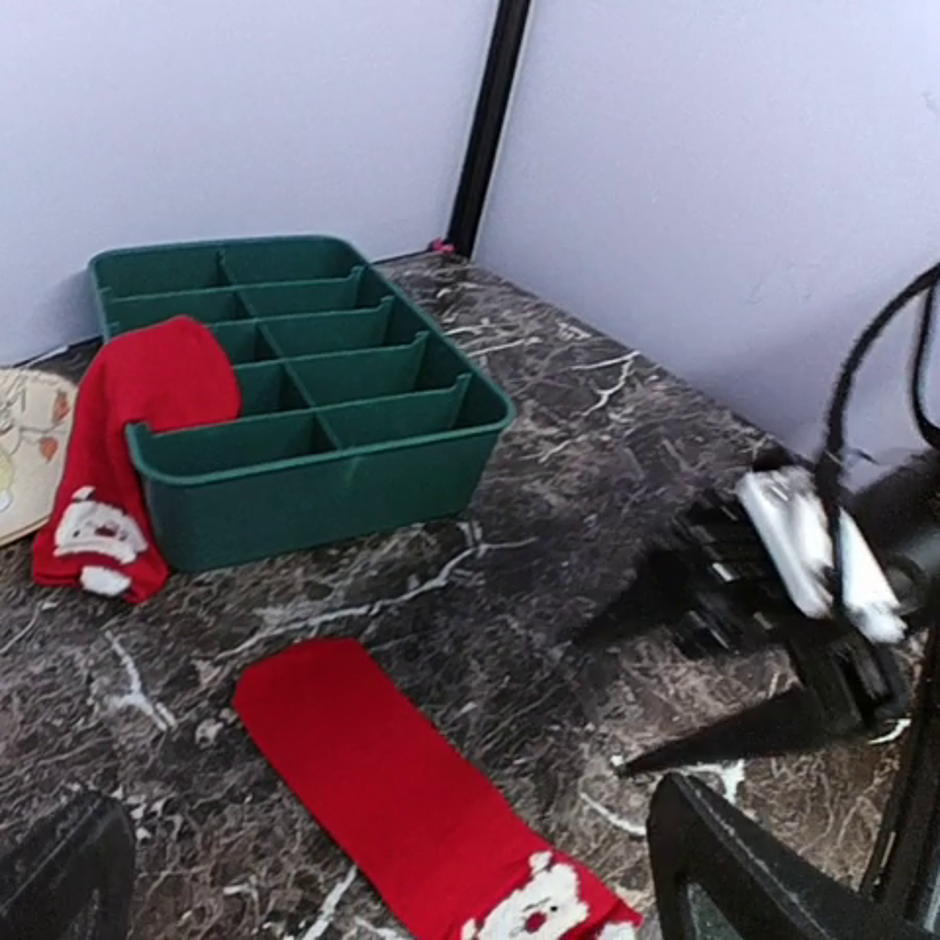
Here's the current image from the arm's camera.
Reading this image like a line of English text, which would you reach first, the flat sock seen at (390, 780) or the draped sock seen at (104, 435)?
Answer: The draped sock
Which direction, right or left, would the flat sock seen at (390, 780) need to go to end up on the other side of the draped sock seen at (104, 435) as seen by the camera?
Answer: Left
